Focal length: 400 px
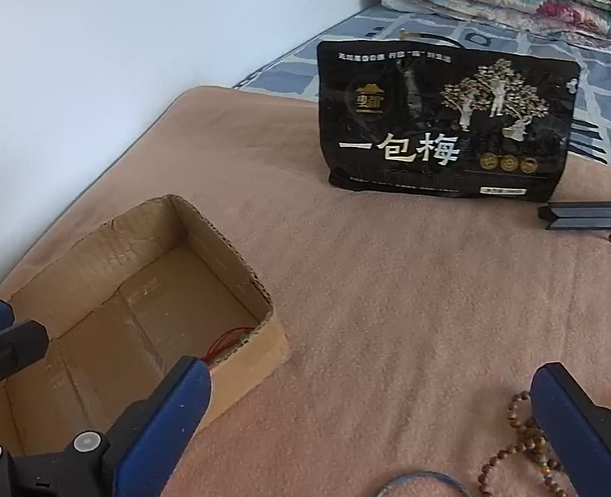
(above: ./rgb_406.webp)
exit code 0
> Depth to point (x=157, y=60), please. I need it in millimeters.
Around 506 millimeters.
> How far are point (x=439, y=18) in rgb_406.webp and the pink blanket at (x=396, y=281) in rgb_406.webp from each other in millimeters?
Around 832 millimeters.
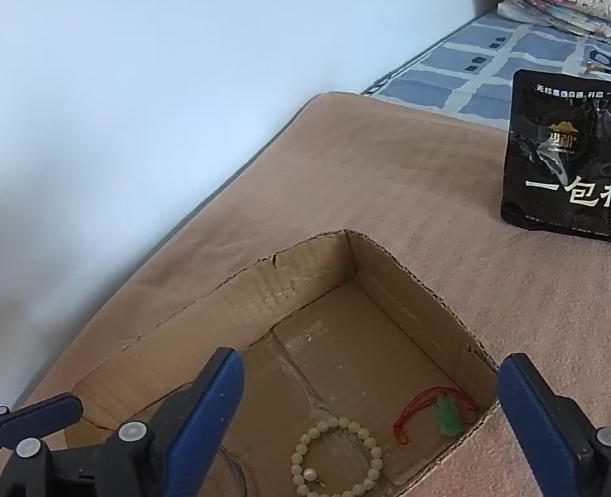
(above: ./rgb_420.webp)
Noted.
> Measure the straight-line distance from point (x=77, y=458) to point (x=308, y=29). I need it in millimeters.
Around 536 millimeters.
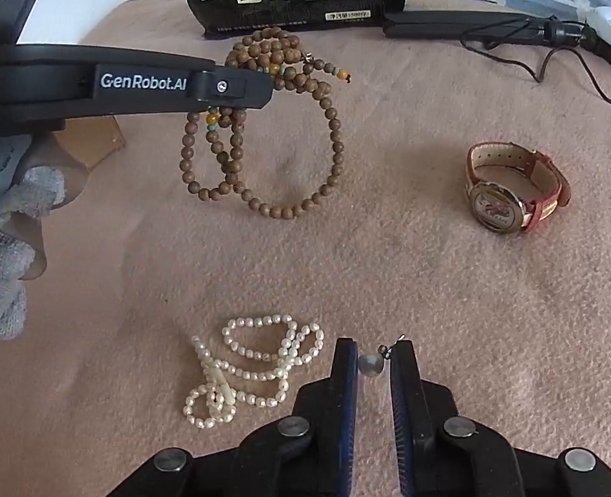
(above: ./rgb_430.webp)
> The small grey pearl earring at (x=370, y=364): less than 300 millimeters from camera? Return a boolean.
True
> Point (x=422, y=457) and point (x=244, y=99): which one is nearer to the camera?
Point (x=422, y=457).
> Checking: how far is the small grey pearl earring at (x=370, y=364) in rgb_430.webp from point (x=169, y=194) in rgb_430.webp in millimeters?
Around 180 millimeters.
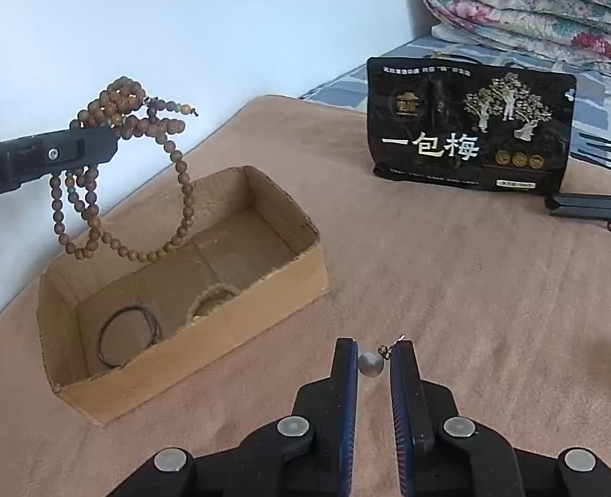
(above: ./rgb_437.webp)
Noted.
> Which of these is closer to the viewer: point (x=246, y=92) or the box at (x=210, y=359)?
The box at (x=210, y=359).
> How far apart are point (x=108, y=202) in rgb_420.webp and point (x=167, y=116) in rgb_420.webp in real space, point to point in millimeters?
Around 108 millimeters.
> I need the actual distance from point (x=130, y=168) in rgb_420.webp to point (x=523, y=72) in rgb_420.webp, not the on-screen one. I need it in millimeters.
Around 373 millimeters.
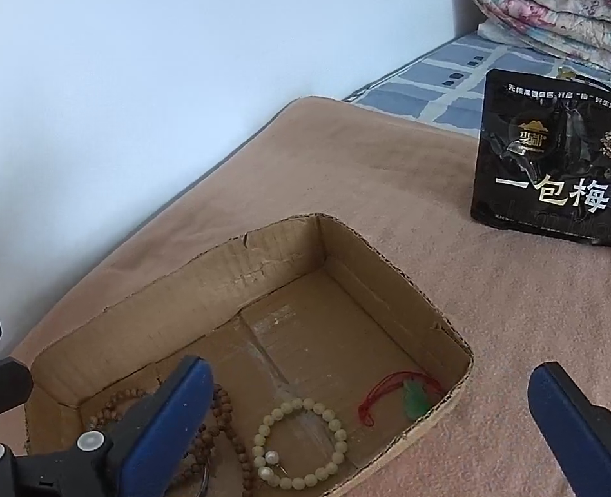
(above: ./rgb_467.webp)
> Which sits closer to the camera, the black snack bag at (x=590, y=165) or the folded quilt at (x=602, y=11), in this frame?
The black snack bag.
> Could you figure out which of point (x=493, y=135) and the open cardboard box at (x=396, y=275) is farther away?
Point (x=493, y=135).
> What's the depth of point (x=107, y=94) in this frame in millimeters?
Around 342 millimeters.
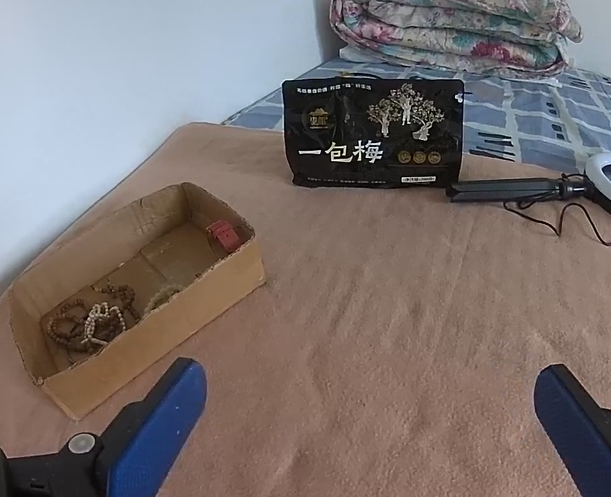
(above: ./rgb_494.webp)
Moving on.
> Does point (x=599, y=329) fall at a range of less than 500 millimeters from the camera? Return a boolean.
True
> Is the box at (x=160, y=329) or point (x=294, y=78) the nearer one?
The box at (x=160, y=329).
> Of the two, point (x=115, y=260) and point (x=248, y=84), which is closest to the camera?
Point (x=115, y=260).
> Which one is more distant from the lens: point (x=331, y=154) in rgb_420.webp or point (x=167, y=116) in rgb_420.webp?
Point (x=331, y=154) in rgb_420.webp.
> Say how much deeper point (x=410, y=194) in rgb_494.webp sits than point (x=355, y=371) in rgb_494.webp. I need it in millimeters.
Around 196 millimeters.
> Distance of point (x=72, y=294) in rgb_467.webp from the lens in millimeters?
Around 349 millimeters.
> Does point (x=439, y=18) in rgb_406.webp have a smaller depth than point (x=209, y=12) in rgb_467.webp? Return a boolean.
False
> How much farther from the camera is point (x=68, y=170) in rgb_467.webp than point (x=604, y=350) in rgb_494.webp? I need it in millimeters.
56 millimeters.
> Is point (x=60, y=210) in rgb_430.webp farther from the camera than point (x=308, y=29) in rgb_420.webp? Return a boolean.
False
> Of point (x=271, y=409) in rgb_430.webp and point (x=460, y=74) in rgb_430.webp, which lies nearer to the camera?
Point (x=271, y=409) in rgb_430.webp.
